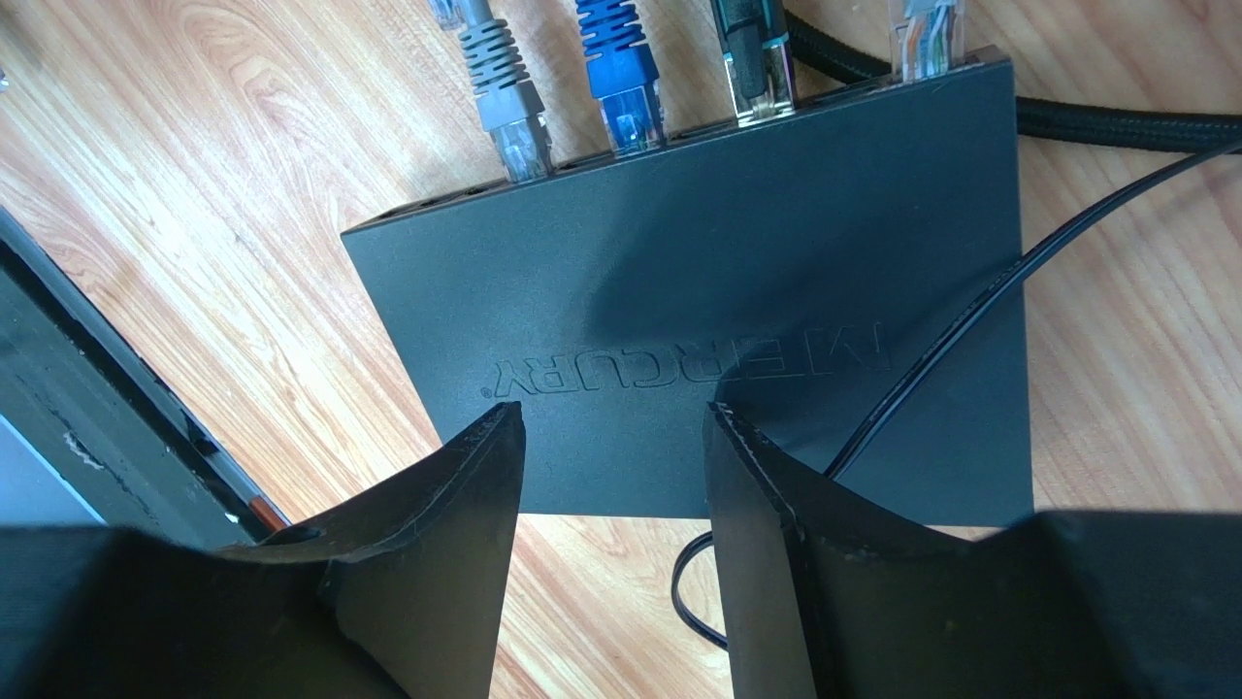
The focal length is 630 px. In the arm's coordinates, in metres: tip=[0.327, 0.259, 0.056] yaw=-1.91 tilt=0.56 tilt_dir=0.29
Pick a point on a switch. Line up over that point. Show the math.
Switch: pixel (700, 335)
Where the gripper would land: (627, 396)
Gap right in the picture ≈ 0.018 m
Gap up in the picture ≈ 0.020 m
Picture right, in the arm's axes = (cos(yaw), sin(yaw)) = (cos(-1.91), sin(-1.91)) = (-0.333, -0.943)
Picture up, in the arm's axes = (-sin(yaw), cos(yaw)) = (0.943, -0.333)
Move = gap right * picture right + gap up * picture up = 0.018 * (-0.333, -0.943) + 0.020 * (0.943, -0.333) = (0.013, -0.024) m
New position = tip + move = (0.327, 0.259) + (0.013, -0.024) = (0.340, 0.235) m
Distance to move = sqrt(0.013^2 + (-0.024)^2) = 0.027 m
Already lined up (within 0.02 m)? 0.027 >= 0.02, so no
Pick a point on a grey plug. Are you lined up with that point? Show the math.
Grey plug: pixel (504, 110)
Where the gripper would land: (627, 396)
Gap right in the picture ≈ -0.030 m
Gap up in the picture ≈ 0.068 m
Picture right, in the arm's axes = (cos(yaw), sin(yaw)) = (cos(-1.91), sin(-1.91)) = (-0.333, -0.943)
Picture up, in the arm's axes = (-sin(yaw), cos(yaw)) = (0.943, -0.333)
Move = gap right * picture right + gap up * picture up = -0.030 * (-0.333, -0.943) + 0.068 * (0.943, -0.333) = (0.074, 0.006) m
New position = tip + move = (0.327, 0.259) + (0.074, 0.006) = (0.401, 0.265) m
Distance to move = sqrt(0.074^2 + 0.006^2) = 0.074 m
Lined up (within 0.02 m)? 0.074 >= 0.02, so no
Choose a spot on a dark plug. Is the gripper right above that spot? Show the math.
Dark plug: pixel (751, 58)
Where the gripper would land: (627, 396)
Gap right in the picture ≈ 0.026 m
Gap up in the picture ≈ 0.078 m
Picture right, in the arm's axes = (cos(yaw), sin(yaw)) = (cos(-1.91), sin(-1.91)) = (-0.333, -0.943)
Picture up, in the arm's axes = (-sin(yaw), cos(yaw)) = (0.943, -0.333)
Move = gap right * picture right + gap up * picture up = 0.026 * (-0.333, -0.943) + 0.078 * (0.943, -0.333) = (0.065, -0.050) m
New position = tip + move = (0.327, 0.259) + (0.065, -0.050) = (0.392, 0.209) m
Distance to move = sqrt(0.065^2 + (-0.050)^2) = 0.082 m
Lined up (within 0.02 m)? 0.082 >= 0.02, so no
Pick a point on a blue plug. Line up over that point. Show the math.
Blue plug: pixel (624, 80)
Where the gripper would land: (627, 396)
Gap right in the picture ≈ 0.000 m
Gap up in the picture ≈ 0.074 m
Picture right, in the arm's axes = (cos(yaw), sin(yaw)) = (cos(-1.91), sin(-1.91)) = (-0.333, -0.943)
Picture up, in the arm's axes = (-sin(yaw), cos(yaw)) = (0.943, -0.333)
Move = gap right * picture right + gap up * picture up = 0.000 * (-0.333, -0.943) + 0.074 * (0.943, -0.333) = (0.070, -0.025) m
New position = tip + move = (0.327, 0.259) + (0.070, -0.025) = (0.397, 0.234) m
Distance to move = sqrt(0.070^2 + (-0.025)^2) = 0.074 m
Already lined up (within 0.02 m)? 0.074 >= 0.02, so no
